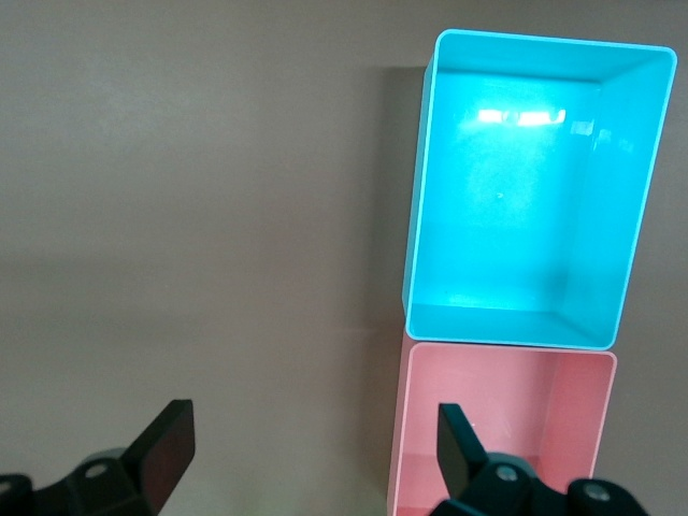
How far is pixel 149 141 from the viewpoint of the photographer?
51.0 centimetres

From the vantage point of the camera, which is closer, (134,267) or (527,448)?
(134,267)

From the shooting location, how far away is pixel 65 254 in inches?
21.17

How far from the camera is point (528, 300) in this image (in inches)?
22.04

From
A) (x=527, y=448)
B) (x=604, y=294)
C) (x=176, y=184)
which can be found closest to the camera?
(x=604, y=294)

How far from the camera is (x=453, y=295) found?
0.557 metres

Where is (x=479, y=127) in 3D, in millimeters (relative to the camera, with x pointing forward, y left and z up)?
(511, -164, 163)

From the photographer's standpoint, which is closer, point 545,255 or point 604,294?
point 604,294

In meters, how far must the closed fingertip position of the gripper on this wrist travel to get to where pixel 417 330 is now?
0.334

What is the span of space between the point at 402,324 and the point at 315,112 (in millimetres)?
296

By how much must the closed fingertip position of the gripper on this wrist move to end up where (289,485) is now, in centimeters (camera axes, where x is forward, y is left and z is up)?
(45.0, 7.4, -27.6)

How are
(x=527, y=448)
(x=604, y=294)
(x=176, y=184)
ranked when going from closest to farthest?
(x=604, y=294), (x=176, y=184), (x=527, y=448)

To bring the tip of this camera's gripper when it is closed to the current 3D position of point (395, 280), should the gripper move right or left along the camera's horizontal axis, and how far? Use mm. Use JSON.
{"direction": "right", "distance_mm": 75}

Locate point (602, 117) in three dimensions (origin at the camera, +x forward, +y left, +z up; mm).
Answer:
(500, -311, 173)

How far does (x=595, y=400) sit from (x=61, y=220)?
2.308ft

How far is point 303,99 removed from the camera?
0.503 meters

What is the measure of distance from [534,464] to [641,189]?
415 mm

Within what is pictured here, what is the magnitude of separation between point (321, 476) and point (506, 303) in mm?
367

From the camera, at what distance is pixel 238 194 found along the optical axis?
1.723 feet

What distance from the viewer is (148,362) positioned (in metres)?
0.571

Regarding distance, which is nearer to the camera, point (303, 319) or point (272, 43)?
point (272, 43)

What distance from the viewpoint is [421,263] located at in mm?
547

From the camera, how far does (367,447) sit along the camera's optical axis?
602 millimetres

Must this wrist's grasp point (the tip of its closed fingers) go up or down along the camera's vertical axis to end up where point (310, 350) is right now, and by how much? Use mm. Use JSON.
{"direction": "down", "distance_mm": 65}

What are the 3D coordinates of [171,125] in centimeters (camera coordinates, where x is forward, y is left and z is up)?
(50.7, 21.5, 16.5)

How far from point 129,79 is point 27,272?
287 millimetres

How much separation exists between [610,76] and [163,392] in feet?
2.292
